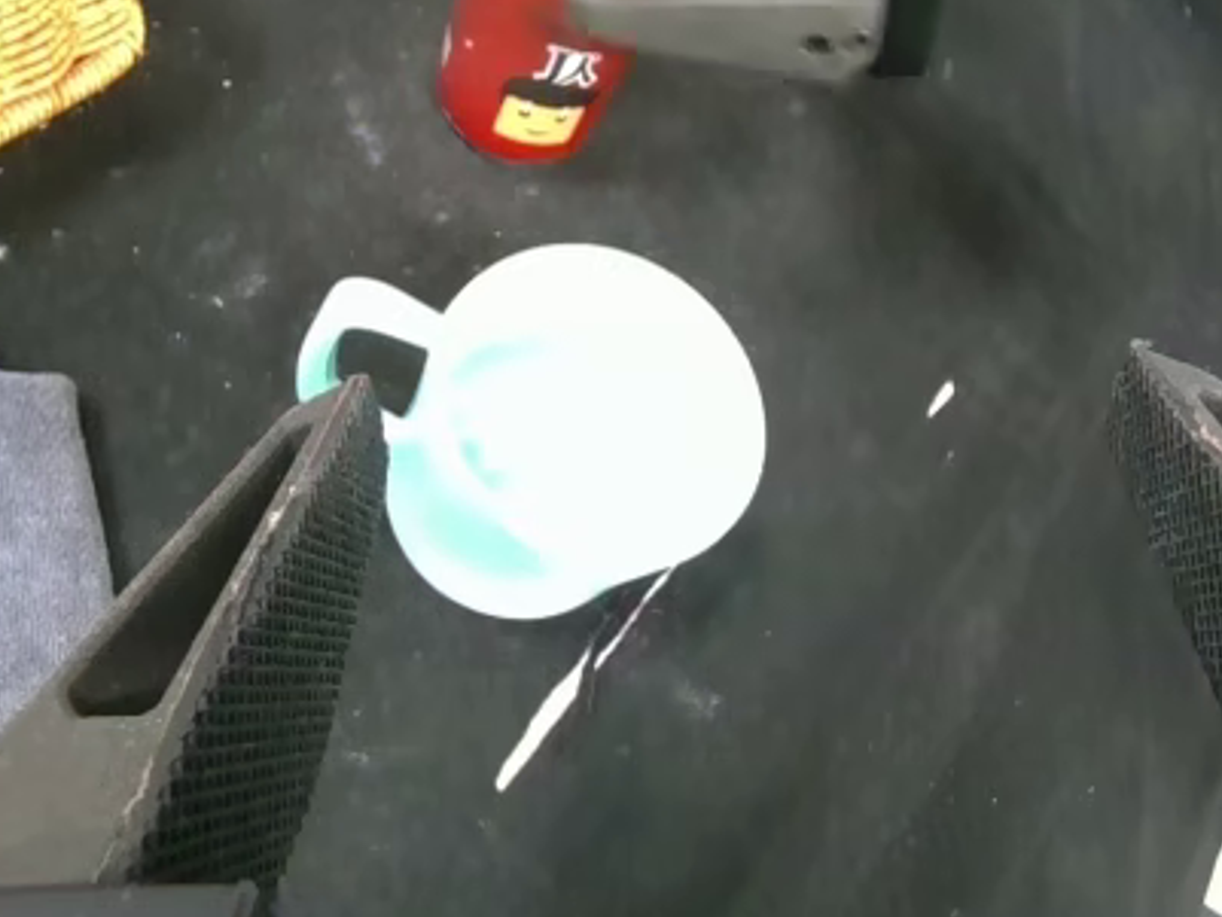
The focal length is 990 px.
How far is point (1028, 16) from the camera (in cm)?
51.1
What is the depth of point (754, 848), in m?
0.30
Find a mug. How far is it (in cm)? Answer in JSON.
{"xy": [580, 434], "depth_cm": 21.7}
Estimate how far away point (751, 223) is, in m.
0.38
